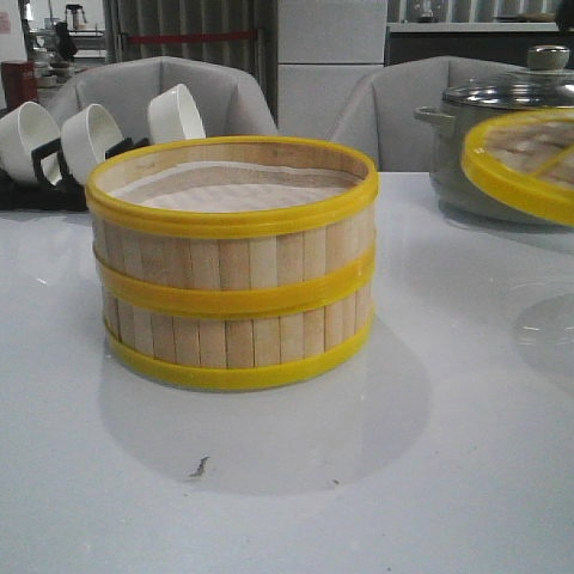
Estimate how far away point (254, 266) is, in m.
0.364
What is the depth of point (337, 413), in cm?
38.5
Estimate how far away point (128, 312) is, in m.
0.408
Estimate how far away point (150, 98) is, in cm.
110.5
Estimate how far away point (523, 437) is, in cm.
36.0
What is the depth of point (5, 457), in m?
0.346
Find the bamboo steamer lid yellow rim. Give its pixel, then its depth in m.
(556, 164), 0.423 m
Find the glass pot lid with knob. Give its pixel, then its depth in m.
(548, 80), 0.700 m
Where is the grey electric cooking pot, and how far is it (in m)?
(451, 181), 0.716 m
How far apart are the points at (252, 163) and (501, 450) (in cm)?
33.2
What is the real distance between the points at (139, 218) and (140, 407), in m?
0.126
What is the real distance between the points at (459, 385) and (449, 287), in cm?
16.5
